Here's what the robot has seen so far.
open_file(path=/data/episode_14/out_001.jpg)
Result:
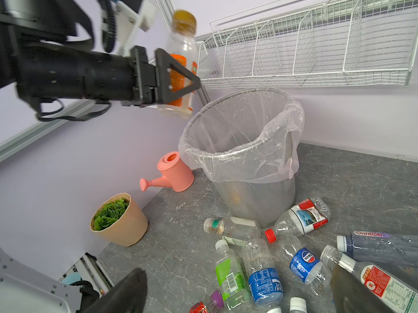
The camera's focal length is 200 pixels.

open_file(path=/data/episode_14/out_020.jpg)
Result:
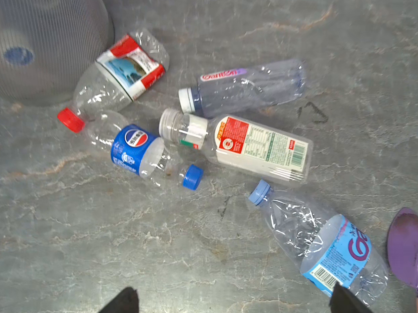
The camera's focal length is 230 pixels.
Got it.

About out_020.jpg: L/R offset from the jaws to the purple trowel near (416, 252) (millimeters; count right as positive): 251
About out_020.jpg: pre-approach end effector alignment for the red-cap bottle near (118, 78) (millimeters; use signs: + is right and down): -156, -54
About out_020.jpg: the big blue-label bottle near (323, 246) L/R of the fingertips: right
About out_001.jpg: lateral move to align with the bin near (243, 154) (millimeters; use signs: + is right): 13
